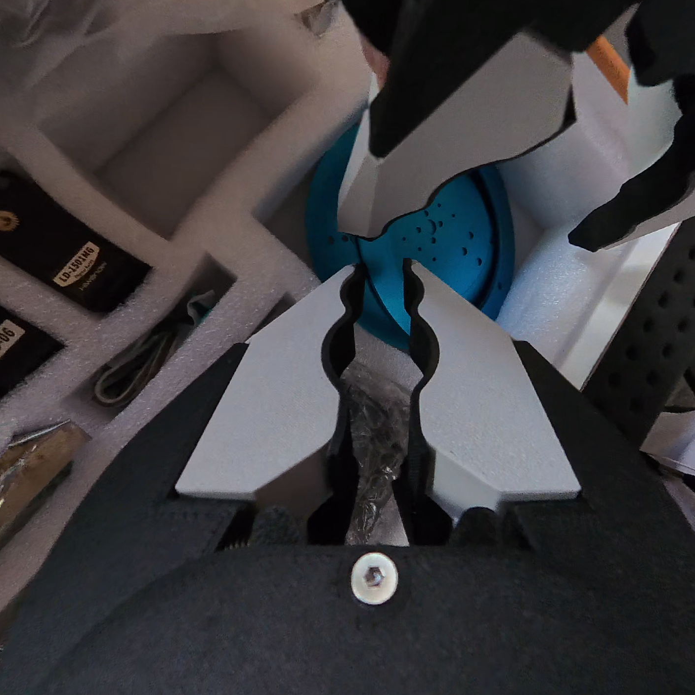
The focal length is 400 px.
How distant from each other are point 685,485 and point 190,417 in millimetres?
322

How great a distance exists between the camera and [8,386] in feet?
0.430

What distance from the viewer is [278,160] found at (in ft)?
0.432

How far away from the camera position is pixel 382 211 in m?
0.108

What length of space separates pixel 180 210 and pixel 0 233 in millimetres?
70

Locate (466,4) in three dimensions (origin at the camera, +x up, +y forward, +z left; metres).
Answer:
(0.046, 0.047, -0.016)

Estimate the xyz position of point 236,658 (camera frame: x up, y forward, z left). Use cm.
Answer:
(-3.3, 5.0, 1.2)

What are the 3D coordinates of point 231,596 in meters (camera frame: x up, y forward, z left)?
(-0.030, 0.055, 0.014)

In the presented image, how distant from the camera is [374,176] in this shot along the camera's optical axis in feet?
0.300

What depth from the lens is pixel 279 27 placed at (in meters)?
0.124

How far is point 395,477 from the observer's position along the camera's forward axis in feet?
0.497

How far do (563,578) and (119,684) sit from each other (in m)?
0.051

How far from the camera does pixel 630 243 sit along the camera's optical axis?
6.28 inches

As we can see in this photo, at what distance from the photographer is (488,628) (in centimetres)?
4.9

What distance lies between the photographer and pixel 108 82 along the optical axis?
0.117 m

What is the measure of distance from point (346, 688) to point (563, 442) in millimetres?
49
